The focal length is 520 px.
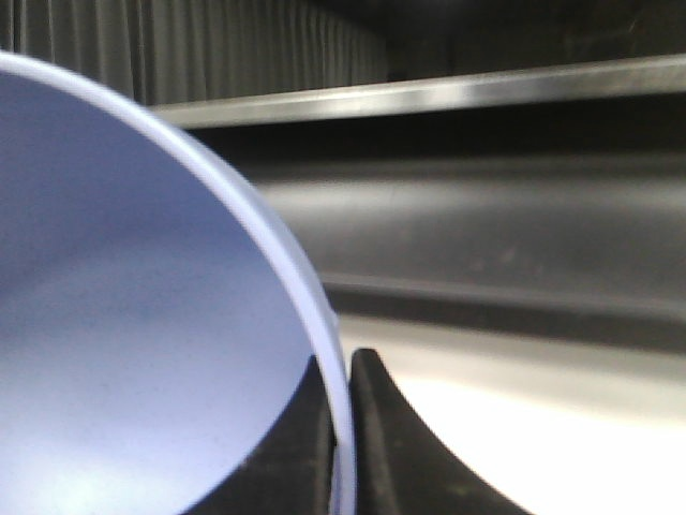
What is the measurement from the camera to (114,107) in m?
0.091

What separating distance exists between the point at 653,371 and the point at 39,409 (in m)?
0.306

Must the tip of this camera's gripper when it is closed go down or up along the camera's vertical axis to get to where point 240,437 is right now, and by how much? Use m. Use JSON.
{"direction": "down", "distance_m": 0.022}

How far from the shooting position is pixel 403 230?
0.326 meters

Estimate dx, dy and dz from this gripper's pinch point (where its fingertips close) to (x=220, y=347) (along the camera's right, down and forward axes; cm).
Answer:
(-3.6, -0.4, 3.0)

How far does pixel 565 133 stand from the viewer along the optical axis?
279mm

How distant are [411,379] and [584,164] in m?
0.177

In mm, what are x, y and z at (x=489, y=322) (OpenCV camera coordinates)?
(76, 41, 282)

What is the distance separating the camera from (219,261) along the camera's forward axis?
0.463ft

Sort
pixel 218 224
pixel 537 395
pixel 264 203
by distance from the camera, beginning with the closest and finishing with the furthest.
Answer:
pixel 264 203 < pixel 218 224 < pixel 537 395

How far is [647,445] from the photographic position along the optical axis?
1.002 feet

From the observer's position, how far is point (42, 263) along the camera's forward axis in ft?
0.489

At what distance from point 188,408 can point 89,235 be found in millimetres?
56

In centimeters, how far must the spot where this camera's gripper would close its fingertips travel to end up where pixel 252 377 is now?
4.0

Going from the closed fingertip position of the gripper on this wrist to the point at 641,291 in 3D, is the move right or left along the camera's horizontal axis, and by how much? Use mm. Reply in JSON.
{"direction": "right", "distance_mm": 144}

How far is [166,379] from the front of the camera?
15.2 centimetres

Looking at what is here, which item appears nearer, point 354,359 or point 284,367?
point 354,359

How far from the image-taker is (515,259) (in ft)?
0.949

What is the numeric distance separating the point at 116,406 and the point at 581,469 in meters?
0.281

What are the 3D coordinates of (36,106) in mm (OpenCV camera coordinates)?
(-67, -30, 114)

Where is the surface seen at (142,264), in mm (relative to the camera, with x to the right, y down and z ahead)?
(-58, 5, 149)

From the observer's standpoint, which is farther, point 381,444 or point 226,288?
point 226,288

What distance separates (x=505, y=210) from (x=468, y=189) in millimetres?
26

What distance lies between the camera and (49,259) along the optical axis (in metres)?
0.149

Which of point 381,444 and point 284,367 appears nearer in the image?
point 381,444

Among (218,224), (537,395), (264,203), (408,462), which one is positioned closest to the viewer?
(408,462)

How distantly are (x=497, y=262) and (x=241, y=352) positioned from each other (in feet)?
0.610
